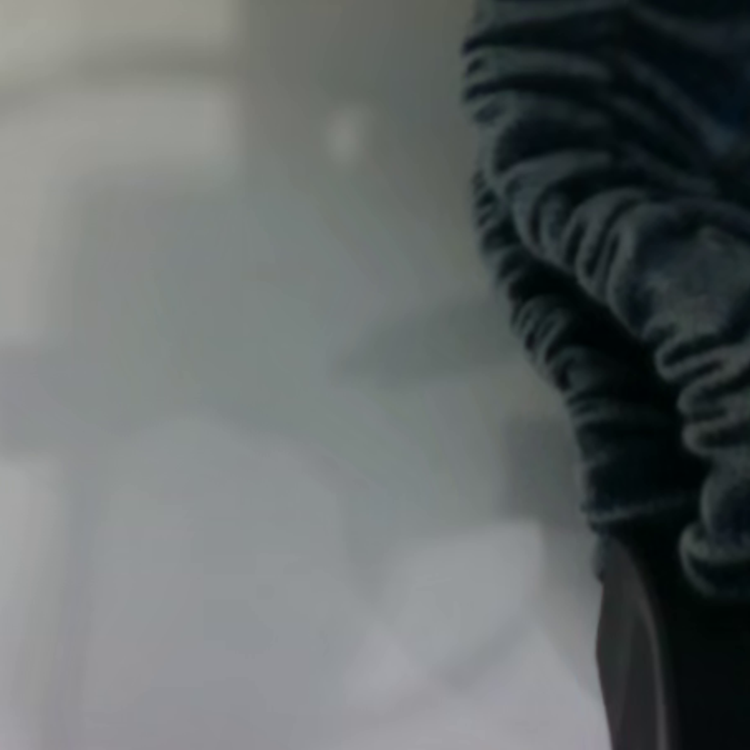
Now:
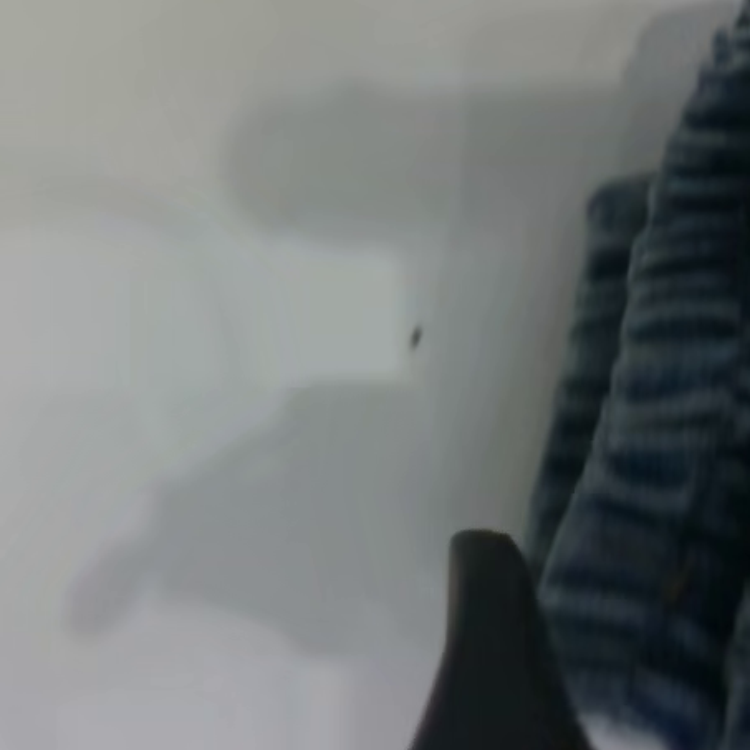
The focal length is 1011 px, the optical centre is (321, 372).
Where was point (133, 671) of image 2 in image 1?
out of view
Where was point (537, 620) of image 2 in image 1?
on the gripper
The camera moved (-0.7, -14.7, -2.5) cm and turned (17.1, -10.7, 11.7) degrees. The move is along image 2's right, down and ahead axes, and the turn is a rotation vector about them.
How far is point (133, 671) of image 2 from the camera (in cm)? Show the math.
Match in image 1: out of view, so can't triangulate
Estimated depth ≈ 22.4 cm
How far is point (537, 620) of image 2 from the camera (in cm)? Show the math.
Match in image 1: it moves with the camera, so can't triangulate
Estimated depth ≈ 10.3 cm
